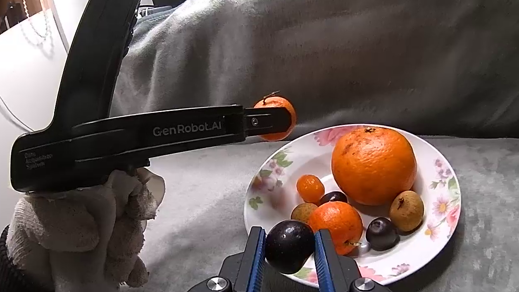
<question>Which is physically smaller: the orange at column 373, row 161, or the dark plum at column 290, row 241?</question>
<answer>The dark plum</answer>
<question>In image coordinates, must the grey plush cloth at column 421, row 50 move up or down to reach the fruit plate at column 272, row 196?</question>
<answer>Down</answer>
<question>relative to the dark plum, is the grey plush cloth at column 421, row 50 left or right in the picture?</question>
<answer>Right</answer>
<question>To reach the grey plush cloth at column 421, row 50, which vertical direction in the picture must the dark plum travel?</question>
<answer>Up</answer>
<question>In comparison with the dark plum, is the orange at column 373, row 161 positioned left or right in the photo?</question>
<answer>Right</answer>
